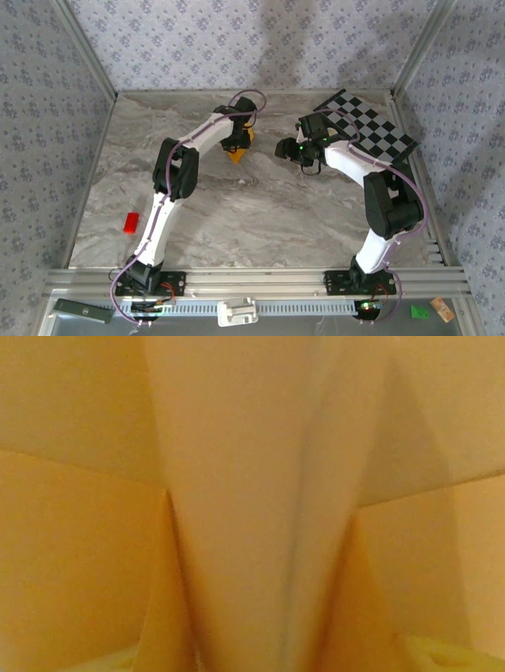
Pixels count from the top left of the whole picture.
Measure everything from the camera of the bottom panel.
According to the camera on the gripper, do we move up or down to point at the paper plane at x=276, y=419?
up
